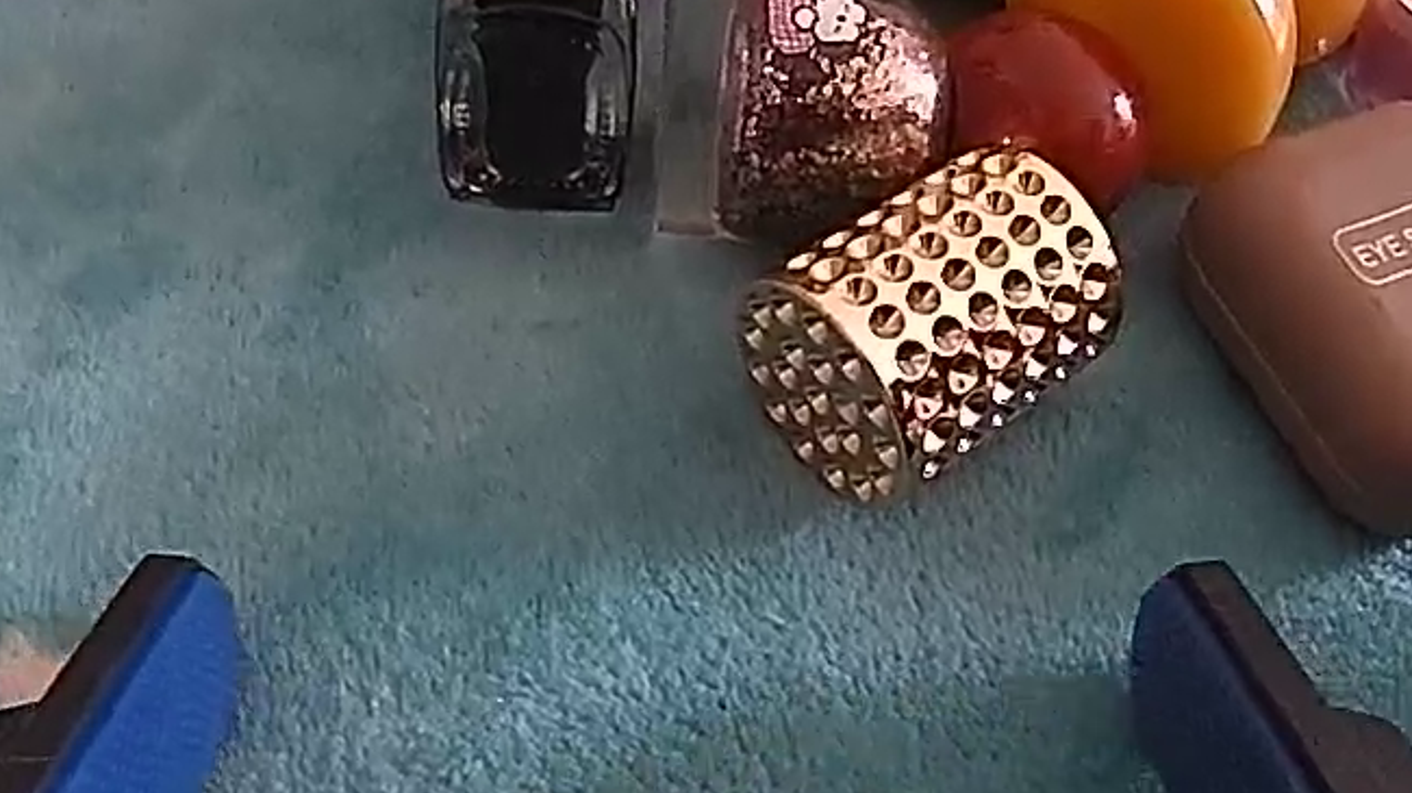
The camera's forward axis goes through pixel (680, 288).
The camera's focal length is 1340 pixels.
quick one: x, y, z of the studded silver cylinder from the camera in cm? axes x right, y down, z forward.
(2.6, 0.6, 11.7)
